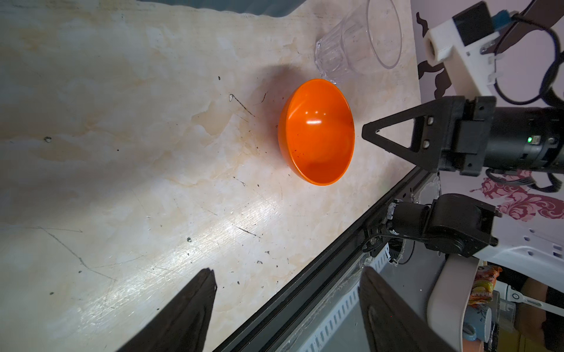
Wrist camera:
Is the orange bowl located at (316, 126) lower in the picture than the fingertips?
No.
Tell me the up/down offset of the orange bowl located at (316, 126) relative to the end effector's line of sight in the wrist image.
The tool-frame vertical offset from the gripper line to the orange bowl comes out to 14 mm up.
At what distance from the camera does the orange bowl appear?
The distance between the camera and the orange bowl comes out to 268 mm.
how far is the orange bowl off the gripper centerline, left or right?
To be in line with the orange bowl, the fingertips should slide 46 mm right.
